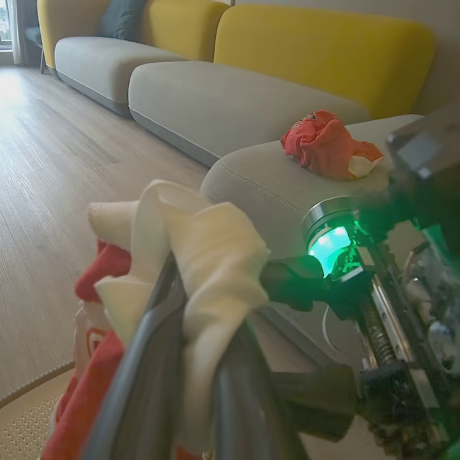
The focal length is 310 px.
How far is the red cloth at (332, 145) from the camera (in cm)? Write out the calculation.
Actual size ≈ 9.9 cm
Edges: (312, 172), (346, 129)
Apparent size = √((346 − 312)² + (172 − 129)²) = 55 px
Depth = focal length × actual size ÷ apparent size = 310 × 9.9 ÷ 55 = 55.8 cm
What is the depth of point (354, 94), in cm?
139.7
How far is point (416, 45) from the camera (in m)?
1.358
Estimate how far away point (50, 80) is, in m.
2.644
